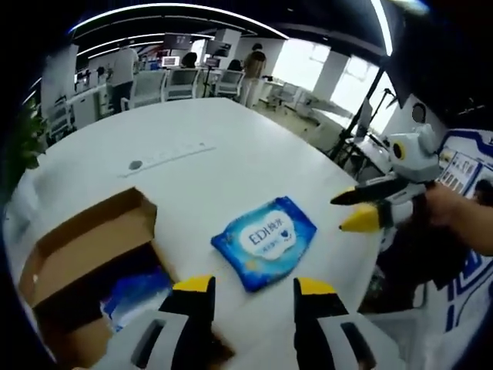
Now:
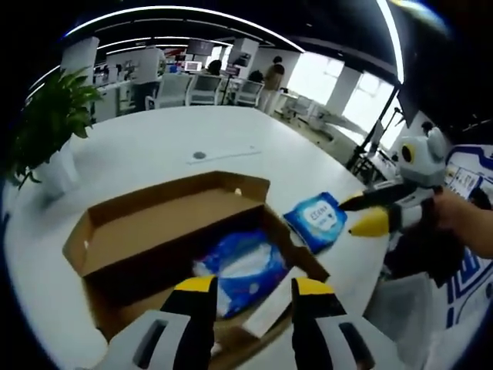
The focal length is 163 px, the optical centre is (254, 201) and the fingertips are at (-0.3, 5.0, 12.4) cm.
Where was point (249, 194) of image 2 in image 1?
[148, 222]
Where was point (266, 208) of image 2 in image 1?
[154, 245]
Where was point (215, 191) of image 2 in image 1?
[129, 214]
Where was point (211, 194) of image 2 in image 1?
[125, 219]
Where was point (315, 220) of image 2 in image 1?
[256, 245]
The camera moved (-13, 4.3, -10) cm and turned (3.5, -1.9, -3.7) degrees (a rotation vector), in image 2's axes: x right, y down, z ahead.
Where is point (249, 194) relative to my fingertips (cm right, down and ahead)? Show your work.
In image 1: (148, 222)
Lens distortion: too large to triangulate
Estimated depth ≈ 29.3 cm
Right of the camera = (x - centre x) * depth / focal length = (249 - 254) * 29.3 / 163 = -0.9 cm
Down from the camera = (y - centre y) * depth / focal length = (194 - 201) * 29.3 / 163 = -1.3 cm
Offset = (right, down, depth) - fingertips = (-0.9, -1.3, 29.3) - (-0.3, 5.0, 12.4) = (-0.6, -6.3, 16.9) cm
Would closing now pinch that exact spot? no
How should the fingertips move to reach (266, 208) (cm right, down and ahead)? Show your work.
In image 1: (154, 245)
Lens distortion: too large to triangulate
Estimated depth ≈ 25.6 cm
Right of the camera = (x - centre x) * depth / focal length = (266 - 254) * 25.6 / 163 = 1.9 cm
Down from the camera = (y - centre y) * depth / focal length = (208 - 201) * 25.6 / 163 = 1.1 cm
Offset = (right, down, depth) - fingertips = (1.9, 1.1, 25.6) - (-0.3, 5.0, 12.4) = (2.2, -3.9, 13.2) cm
Would closing now pinch that exact spot? no
